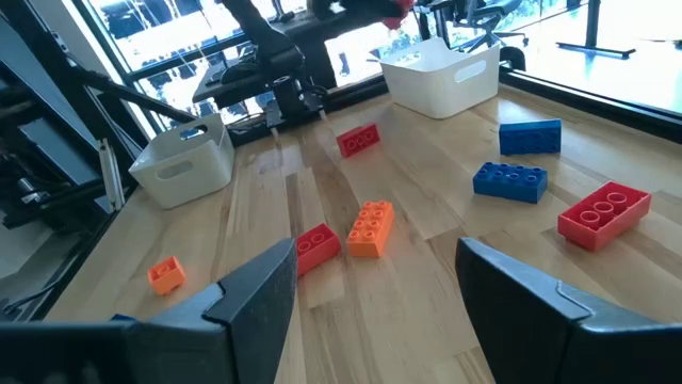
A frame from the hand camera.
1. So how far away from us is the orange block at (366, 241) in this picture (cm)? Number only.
33
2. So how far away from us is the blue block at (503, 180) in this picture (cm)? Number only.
35
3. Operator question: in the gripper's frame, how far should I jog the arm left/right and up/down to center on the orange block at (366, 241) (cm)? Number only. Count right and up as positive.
(1, -11)
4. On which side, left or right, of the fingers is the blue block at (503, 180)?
right
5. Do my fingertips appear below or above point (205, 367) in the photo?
above
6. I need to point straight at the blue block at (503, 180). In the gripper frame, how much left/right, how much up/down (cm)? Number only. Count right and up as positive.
(15, -5)
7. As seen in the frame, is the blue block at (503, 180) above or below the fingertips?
above
